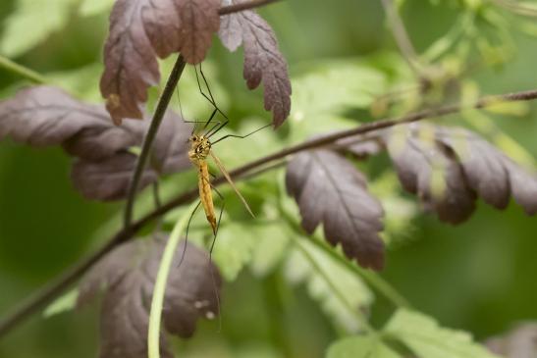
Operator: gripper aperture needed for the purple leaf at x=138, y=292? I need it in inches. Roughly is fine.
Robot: 1
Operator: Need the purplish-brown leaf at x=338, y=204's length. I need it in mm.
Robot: 27
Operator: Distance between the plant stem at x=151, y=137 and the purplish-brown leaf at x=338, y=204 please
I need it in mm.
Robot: 38
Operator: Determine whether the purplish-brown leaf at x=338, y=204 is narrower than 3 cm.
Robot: Yes.
